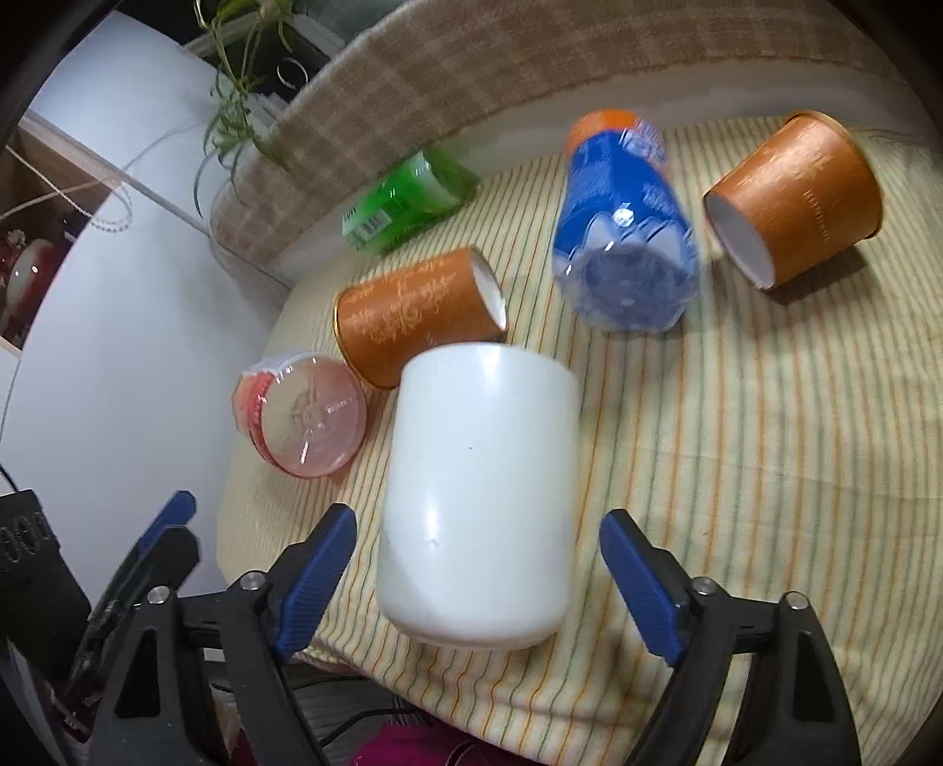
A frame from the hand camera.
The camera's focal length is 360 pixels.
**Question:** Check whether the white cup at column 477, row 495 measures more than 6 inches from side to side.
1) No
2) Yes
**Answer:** 1

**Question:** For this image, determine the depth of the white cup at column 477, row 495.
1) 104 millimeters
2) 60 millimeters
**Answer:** 1

